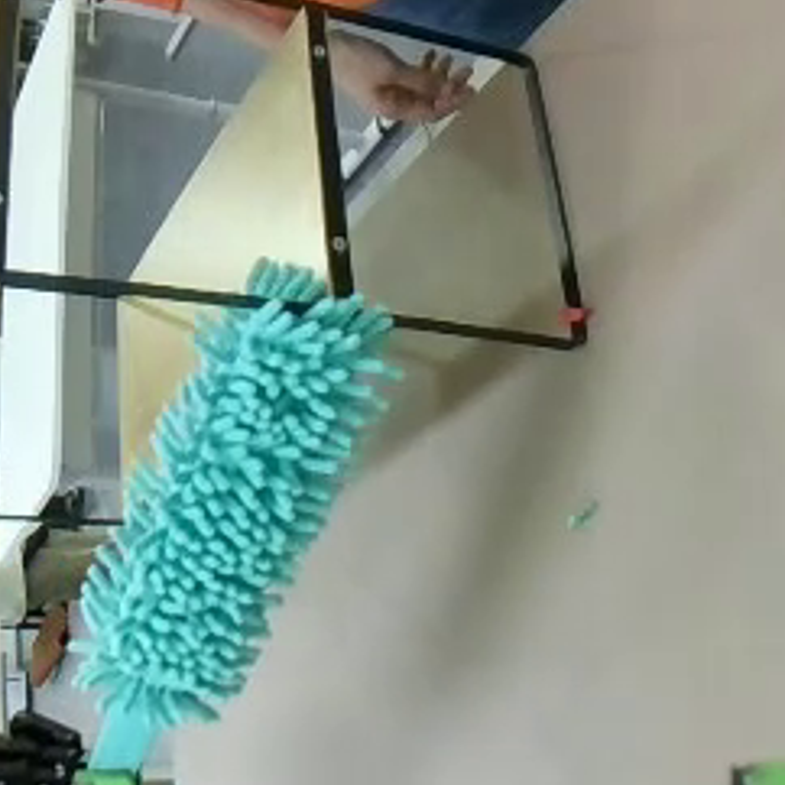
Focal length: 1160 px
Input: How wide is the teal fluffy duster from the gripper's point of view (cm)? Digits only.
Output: 10.0
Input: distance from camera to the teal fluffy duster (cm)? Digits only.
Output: 60.1
